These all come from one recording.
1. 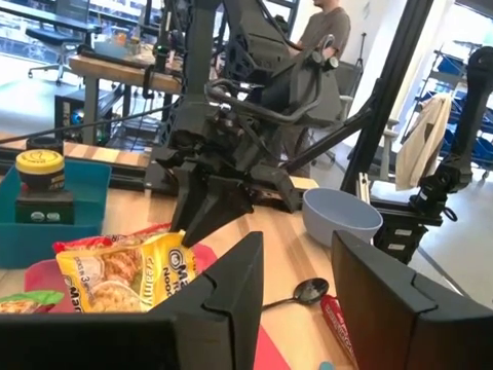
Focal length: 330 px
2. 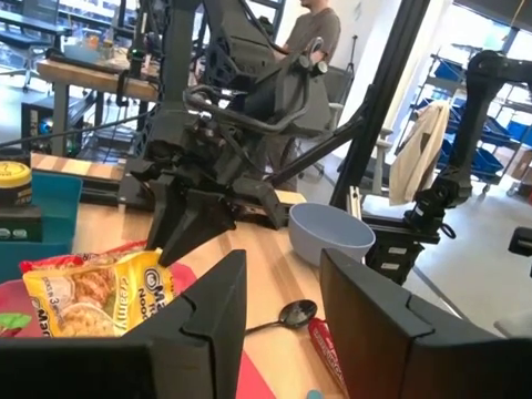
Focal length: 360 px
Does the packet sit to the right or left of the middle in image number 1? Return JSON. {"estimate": "left"}
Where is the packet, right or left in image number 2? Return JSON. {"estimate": "left"}
